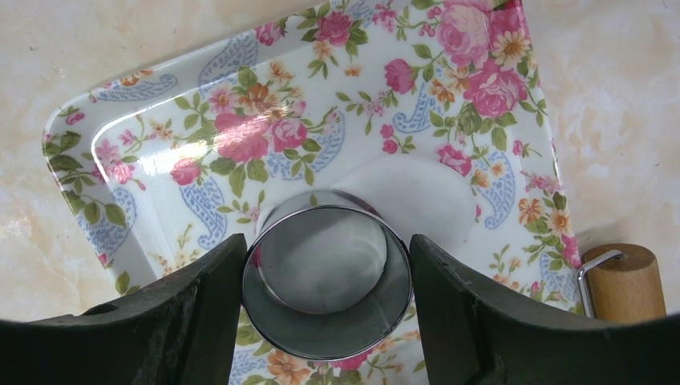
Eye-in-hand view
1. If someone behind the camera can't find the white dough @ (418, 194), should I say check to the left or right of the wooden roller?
left
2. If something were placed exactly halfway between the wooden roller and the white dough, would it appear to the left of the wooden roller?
yes
